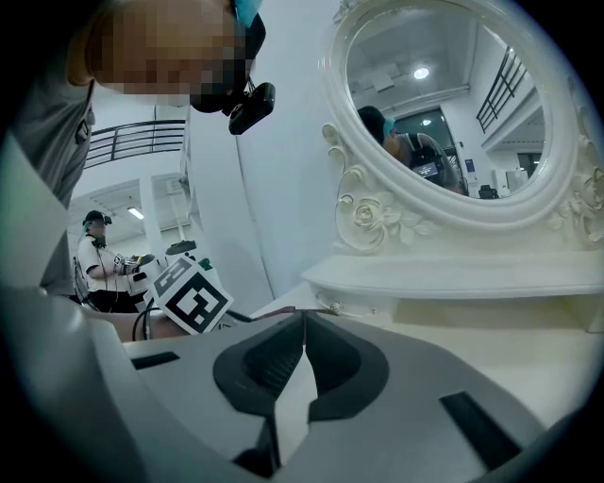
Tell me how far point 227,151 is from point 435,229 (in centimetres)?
88.5

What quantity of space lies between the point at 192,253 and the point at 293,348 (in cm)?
195.3

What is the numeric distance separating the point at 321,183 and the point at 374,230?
0.205 m

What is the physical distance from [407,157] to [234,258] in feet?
2.405

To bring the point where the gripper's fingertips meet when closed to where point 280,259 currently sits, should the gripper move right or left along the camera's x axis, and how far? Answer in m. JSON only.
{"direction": "left", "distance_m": 0.111}

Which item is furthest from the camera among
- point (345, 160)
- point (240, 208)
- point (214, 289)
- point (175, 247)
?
point (175, 247)

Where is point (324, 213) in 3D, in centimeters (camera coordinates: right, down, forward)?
(5.0, -9.2, 41.1)

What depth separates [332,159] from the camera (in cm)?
30.3

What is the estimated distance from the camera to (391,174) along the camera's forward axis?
0.223 metres

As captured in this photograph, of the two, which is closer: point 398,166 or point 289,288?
point 398,166

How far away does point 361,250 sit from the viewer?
1.039 feet

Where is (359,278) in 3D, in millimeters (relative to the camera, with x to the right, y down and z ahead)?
(87, 56, 229)

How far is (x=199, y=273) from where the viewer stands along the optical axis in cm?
13.8

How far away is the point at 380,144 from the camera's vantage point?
0.747 feet

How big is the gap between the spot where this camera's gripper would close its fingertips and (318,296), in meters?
0.194

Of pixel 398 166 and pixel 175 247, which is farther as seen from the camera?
pixel 175 247

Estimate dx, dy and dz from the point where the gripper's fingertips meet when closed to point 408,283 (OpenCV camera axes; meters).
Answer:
(0.149, 0.001, 0.068)

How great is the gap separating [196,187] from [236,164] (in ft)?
0.785

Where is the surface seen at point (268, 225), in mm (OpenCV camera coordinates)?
(-173, -87, 626)

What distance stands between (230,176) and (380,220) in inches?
27.78

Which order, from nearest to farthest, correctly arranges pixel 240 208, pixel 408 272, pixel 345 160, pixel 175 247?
pixel 408 272 < pixel 345 160 < pixel 240 208 < pixel 175 247

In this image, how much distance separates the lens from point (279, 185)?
50.7cm

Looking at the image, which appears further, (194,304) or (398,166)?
(398,166)

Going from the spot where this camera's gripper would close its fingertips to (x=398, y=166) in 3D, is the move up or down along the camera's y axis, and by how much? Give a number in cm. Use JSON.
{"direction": "up", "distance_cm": 19.4}

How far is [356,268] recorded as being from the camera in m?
0.273

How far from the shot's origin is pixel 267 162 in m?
0.520

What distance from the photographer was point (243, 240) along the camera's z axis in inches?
26.85
